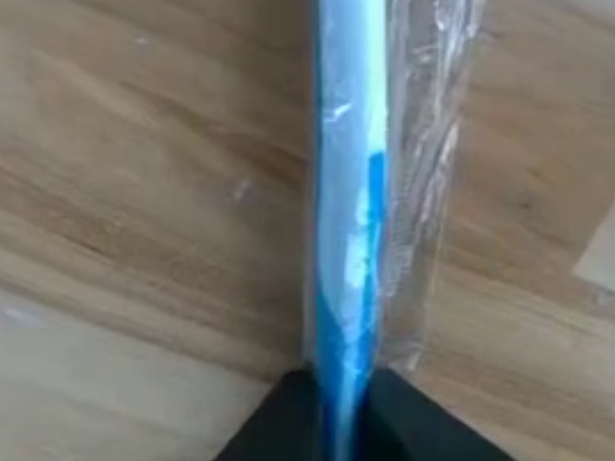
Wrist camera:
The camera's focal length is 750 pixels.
- true distance the spot at pixel <230, 219> to the spot at pixel <97, 299> (centimetres): 1.9
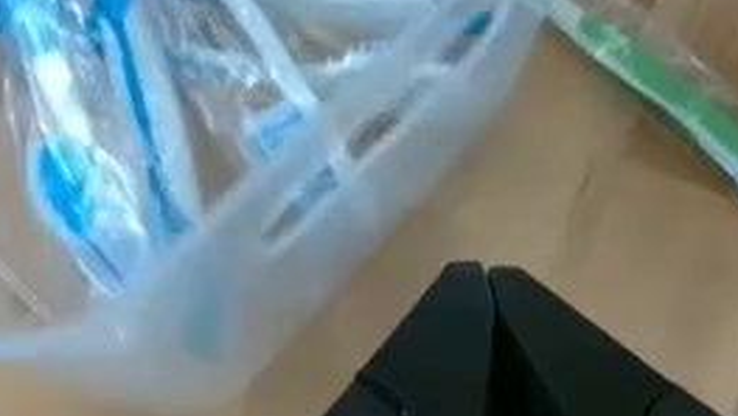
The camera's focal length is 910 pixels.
- true distance the spot at pixel <714, 133> to the spot at pixel <301, 35> (centimetres): 9.6
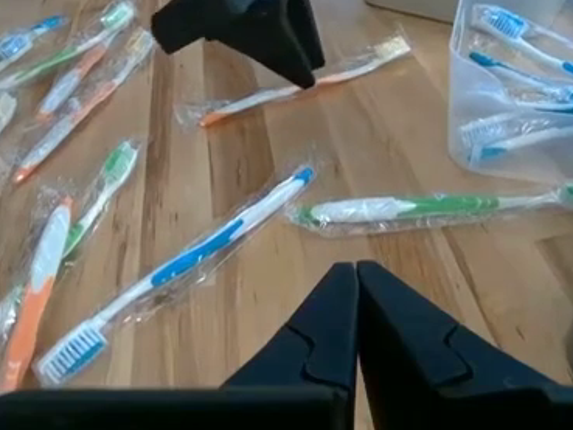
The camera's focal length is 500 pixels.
- true distance the spot at pixel <567, 52> to the spot at pixel <350, 315> (centimetres): 41.1
